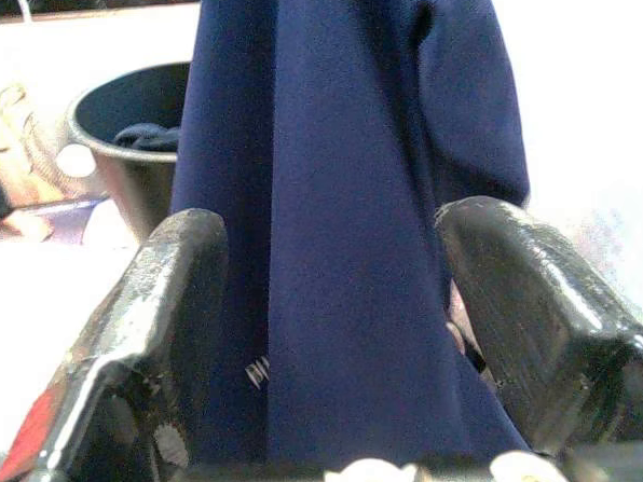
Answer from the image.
Is the surface at (x=350, y=340) less than 9 centimetres from the camera? Reply YES or NO. NO
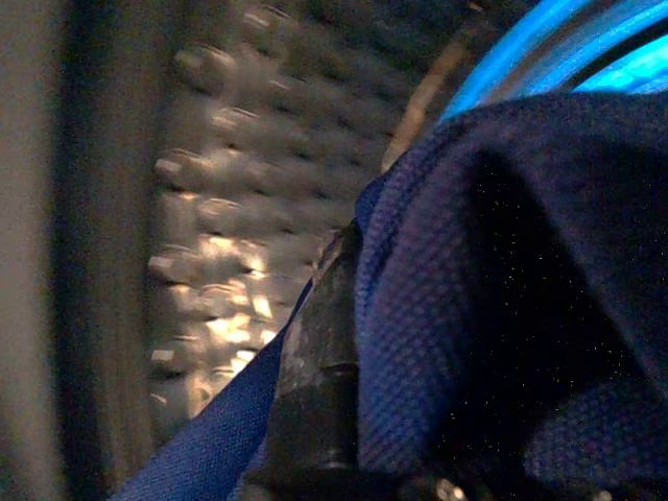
Is the surface at (x=292, y=374) less than 3 centimetres from the camera? Reply YES or NO. NO
